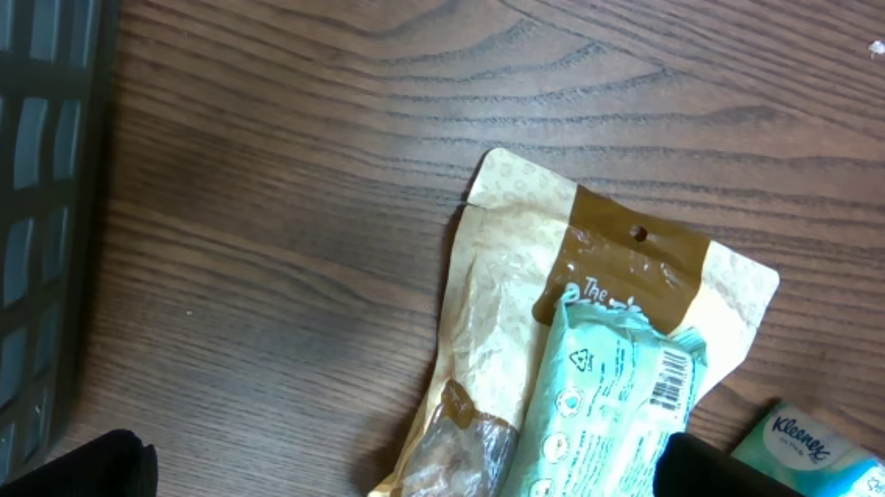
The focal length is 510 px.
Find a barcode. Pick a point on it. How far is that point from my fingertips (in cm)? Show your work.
Where the fingertips would meet: pixel (383, 460), depth ≈ 9.5 cm
Barcode: pixel (672, 380), depth ≈ 21.3 cm
Ahead = object depth - fingertip depth = 21.3 - 9.5 = 11.8 cm
Right of the fingertips ≈ 12.1 cm
Down from the fingertips ≈ 0.8 cm
Total distance = sqrt(ahead^2 + right^2 + down^2) = sqrt(11.8^2 + 12.1^2 + 0.8^2) = 16.9 cm
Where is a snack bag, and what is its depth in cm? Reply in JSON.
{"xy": [553, 243], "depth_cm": 21.4}
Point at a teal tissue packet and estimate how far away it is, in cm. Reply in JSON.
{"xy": [620, 374], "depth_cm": 20.5}
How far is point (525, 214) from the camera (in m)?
0.216
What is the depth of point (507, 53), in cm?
21.0
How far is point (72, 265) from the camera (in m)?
0.196
